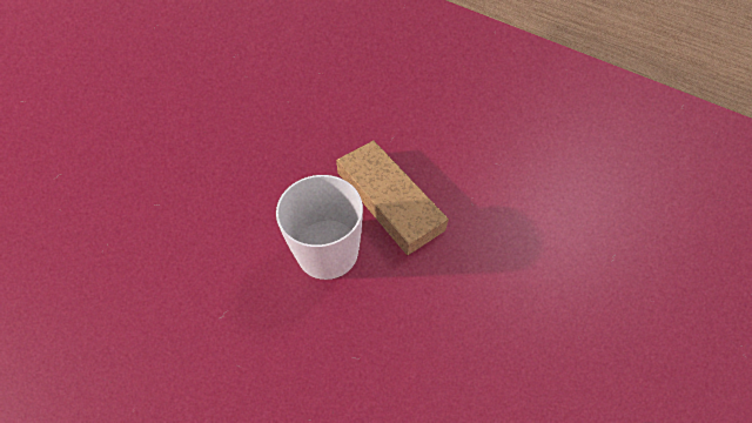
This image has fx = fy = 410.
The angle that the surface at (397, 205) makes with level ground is 0°.
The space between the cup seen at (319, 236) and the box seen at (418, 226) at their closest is 21mm.
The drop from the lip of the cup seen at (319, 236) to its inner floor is 49mm.
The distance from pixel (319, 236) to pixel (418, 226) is 73mm.
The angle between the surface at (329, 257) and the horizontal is 86°.
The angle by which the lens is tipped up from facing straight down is 33°.
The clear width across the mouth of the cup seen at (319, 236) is 51mm.
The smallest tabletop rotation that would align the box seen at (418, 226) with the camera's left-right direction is 55°.
